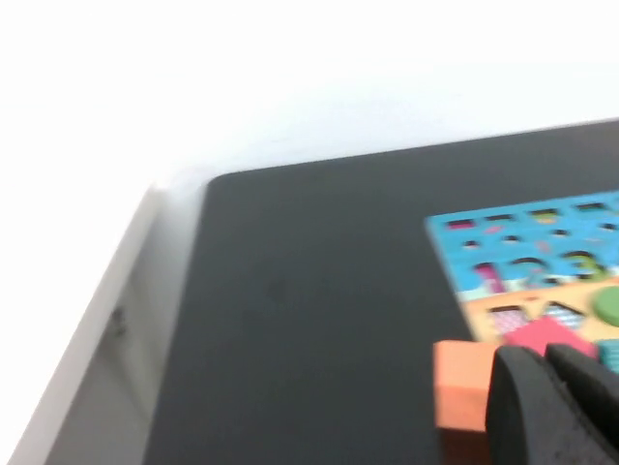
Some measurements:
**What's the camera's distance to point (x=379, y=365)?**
Approx. 14.2 inches.

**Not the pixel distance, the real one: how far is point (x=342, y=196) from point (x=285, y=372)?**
Approx. 9.2 inches.

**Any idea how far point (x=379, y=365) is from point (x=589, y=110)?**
Approx. 16.6 inches.

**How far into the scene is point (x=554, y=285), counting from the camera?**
Approx. 15.8 inches.

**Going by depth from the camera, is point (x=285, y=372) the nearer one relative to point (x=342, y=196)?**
Yep.

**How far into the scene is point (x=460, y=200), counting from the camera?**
Approx. 20.5 inches.

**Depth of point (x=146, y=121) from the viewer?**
Approx. 24.6 inches.

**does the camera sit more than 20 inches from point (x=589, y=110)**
Yep.

